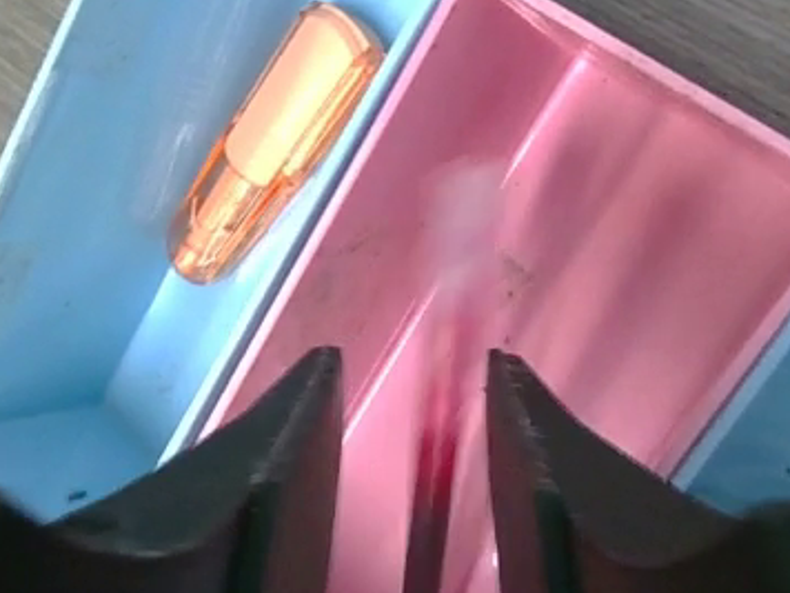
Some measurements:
In the actual world, the orange marker at (271, 145) is how far from the pink box at (691, 247) in cm? No need to be exact.
=> Roughly 11 centimeters.
What distance separates the orange marker at (271, 145) from the camera in cm? No need to be exact.
=> The orange marker at (271, 145) sits about 22 centimeters away.
Determine whether the orange marker at (271, 145) is wider than 1 centimeter. Reply YES or NO.
=> YES.
